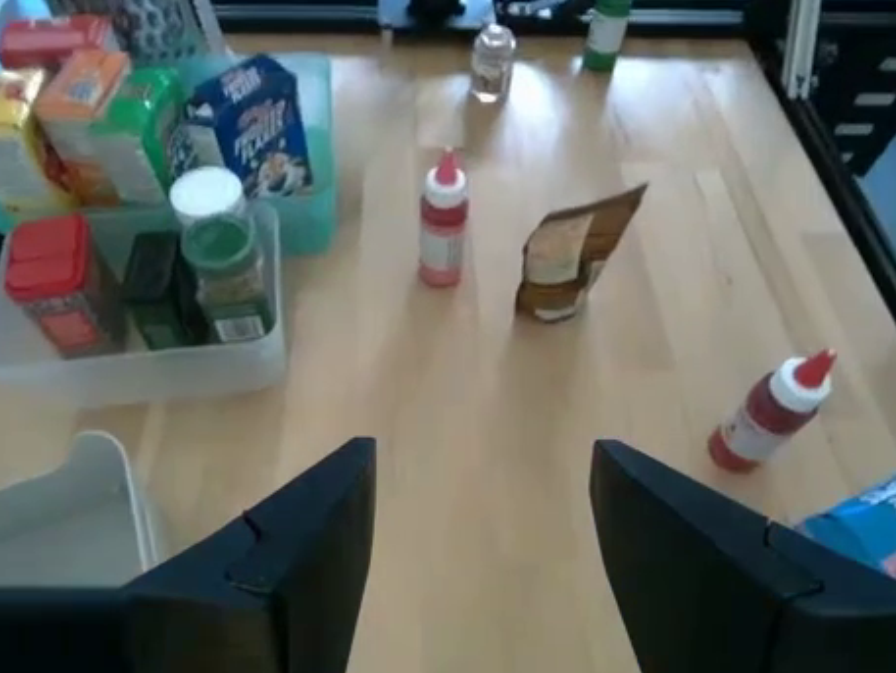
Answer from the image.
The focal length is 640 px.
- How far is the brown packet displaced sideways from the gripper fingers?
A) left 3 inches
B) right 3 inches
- B
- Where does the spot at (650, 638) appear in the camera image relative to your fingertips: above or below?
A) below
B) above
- A
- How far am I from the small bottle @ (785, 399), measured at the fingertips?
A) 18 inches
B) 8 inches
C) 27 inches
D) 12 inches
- D
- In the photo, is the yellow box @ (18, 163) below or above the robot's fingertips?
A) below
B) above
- B
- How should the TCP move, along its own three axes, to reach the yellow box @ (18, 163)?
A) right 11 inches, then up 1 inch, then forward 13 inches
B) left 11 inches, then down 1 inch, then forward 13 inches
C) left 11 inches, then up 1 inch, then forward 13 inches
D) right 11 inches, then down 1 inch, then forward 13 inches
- C
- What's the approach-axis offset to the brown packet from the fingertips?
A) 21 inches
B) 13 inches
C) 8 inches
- B
